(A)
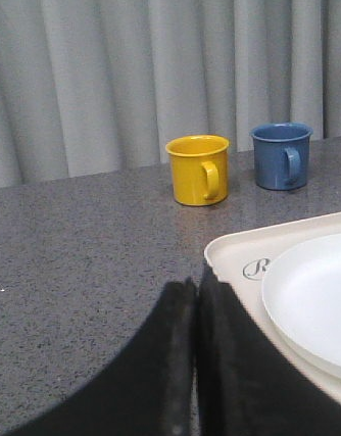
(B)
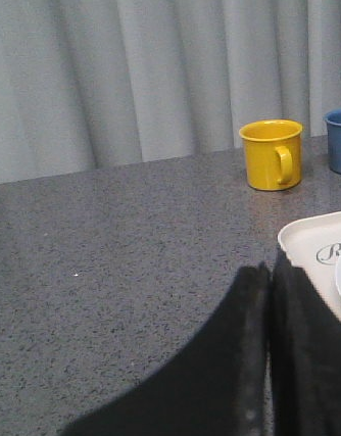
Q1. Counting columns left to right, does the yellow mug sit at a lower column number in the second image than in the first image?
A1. No

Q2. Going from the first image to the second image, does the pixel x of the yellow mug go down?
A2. No

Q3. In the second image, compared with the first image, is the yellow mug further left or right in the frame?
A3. Right

